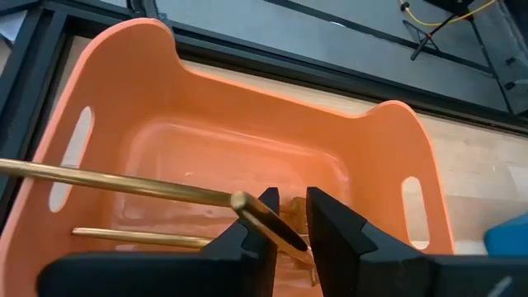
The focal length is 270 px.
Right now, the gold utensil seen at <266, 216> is 0.045m from the gripper tips.
